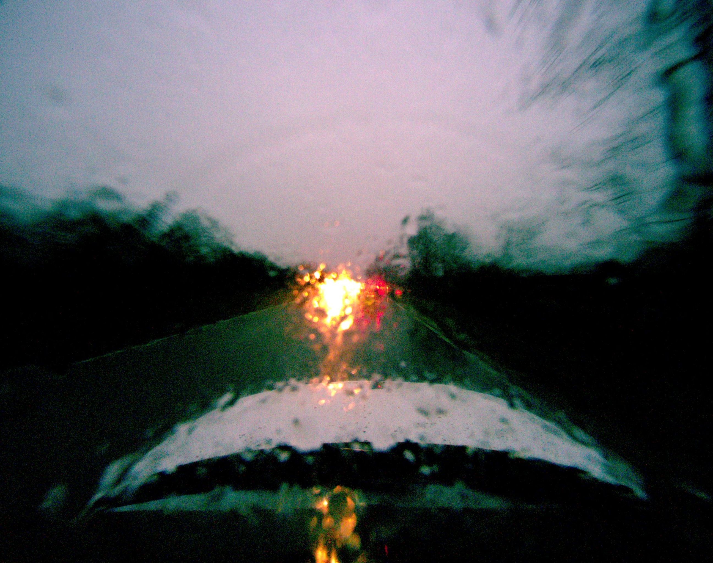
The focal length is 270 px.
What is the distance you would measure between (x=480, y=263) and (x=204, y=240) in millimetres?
19139

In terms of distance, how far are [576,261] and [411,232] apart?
1876 centimetres

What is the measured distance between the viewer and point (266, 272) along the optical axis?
97.6 ft

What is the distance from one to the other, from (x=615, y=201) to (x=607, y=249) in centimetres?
122

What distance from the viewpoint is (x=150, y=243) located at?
44.6 feet

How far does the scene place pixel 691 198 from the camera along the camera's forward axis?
435 cm

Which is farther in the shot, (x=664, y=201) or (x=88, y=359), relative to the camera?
(x=88, y=359)

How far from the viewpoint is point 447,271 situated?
19001 mm

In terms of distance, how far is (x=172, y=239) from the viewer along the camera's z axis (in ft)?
51.3

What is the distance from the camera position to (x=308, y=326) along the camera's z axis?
29.9 feet

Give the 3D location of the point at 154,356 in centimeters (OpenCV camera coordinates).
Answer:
(-440, 160, 568)

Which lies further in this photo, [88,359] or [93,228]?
[93,228]

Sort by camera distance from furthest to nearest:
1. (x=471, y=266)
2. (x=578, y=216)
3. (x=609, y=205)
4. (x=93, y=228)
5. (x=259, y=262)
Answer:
(x=259, y=262), (x=471, y=266), (x=93, y=228), (x=578, y=216), (x=609, y=205)

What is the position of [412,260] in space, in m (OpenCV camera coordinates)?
(6.38, -2.43, 33.41)

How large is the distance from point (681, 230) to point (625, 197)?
2.77m

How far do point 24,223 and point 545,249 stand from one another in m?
19.0

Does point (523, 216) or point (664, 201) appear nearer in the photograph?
point (664, 201)

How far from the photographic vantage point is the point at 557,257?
9023 mm

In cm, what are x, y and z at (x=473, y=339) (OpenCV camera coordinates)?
(292, 153, 698)

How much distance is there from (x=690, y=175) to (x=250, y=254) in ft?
88.8

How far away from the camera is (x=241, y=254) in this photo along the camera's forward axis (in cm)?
2242

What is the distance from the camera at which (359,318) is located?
18329mm

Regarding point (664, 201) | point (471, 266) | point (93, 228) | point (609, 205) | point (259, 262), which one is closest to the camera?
point (664, 201)
